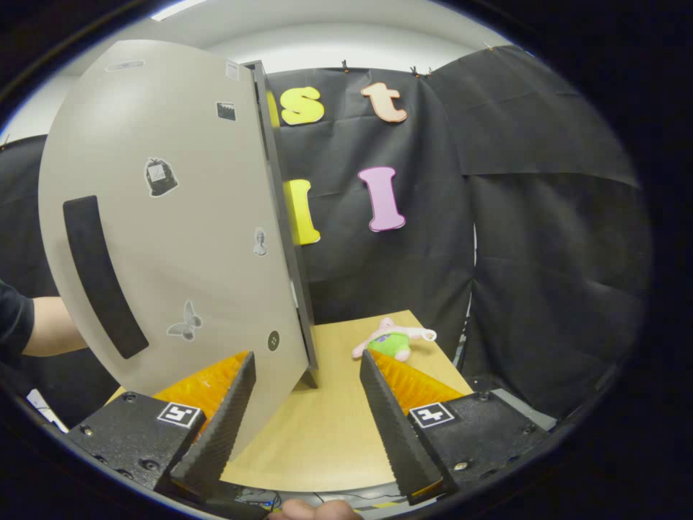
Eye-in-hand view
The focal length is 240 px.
Quick check: how far is the wooden table at x=333, y=433 from the small plush toy at x=395, y=339?
(a) 5.5 inches
(b) 11.8 inches
(b)

Looking at this photo, what's the depth of the small plush toy at x=395, y=339?
(a) 21.7 inches
(b) 13.2 inches
(a)

Which lies at a shorter distance from the camera: the wooden table at x=333, y=433 or the point at x=463, y=126?
(a) the wooden table at x=333, y=433
(b) the point at x=463, y=126
(a)

